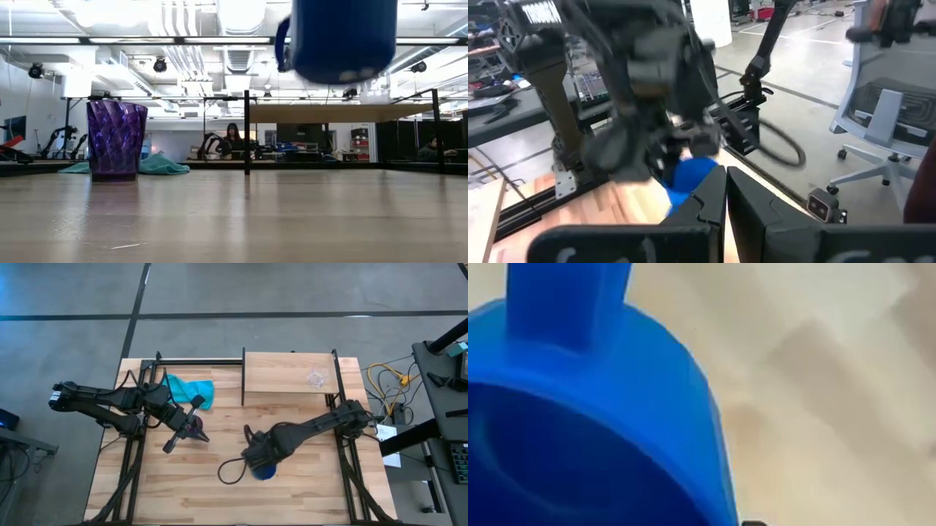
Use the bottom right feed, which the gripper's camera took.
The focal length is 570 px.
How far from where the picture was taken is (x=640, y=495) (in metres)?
0.149

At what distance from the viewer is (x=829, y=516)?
28.8 centimetres

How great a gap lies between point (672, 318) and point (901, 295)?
0.341 ft

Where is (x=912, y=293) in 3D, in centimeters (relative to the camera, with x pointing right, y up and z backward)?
(9.4, 4.5, -26.4)

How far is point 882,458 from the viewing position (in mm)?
282

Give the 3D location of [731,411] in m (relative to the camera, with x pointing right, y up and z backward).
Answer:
(0.014, -0.008, -0.274)

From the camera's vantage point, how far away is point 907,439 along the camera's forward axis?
279 millimetres

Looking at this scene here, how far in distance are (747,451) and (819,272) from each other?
0.292ft

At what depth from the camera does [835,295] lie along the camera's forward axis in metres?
0.263

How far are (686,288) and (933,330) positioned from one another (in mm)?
115

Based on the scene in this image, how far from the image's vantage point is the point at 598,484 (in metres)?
0.151

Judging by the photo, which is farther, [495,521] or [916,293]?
[916,293]

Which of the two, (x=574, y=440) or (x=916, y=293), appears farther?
(x=916, y=293)

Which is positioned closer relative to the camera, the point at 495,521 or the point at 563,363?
the point at 563,363

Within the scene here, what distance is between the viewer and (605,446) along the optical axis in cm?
14.7

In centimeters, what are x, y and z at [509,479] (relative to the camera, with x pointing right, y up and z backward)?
(-5.1, -2.3, -14.9)

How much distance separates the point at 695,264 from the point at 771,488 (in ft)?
0.374

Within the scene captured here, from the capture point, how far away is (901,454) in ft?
0.923

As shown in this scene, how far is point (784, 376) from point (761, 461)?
44 mm

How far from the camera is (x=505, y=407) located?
14.4 centimetres

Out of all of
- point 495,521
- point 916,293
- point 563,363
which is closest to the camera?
point 563,363

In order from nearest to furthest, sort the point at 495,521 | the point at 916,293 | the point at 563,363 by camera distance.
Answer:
the point at 563,363
the point at 495,521
the point at 916,293

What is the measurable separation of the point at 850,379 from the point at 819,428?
27 millimetres
